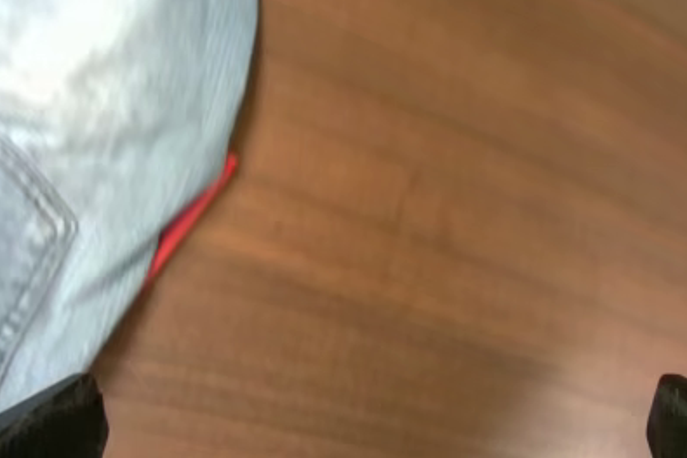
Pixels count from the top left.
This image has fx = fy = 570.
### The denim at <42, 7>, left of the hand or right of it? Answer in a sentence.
To reach the denim at <42, 7>, the hand has to go left.

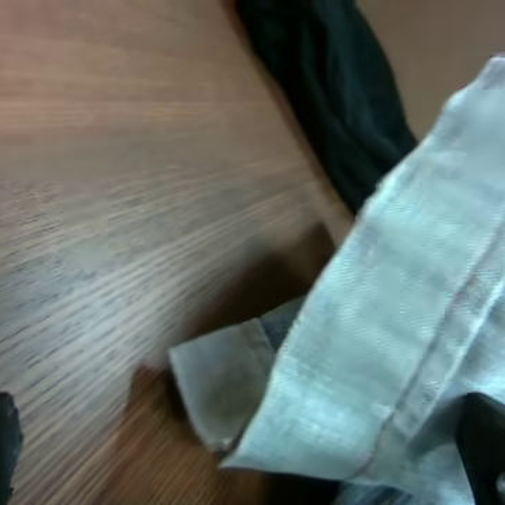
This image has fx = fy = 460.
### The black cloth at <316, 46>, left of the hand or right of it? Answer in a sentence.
To reach the black cloth at <316, 46>, the hand has to go right.

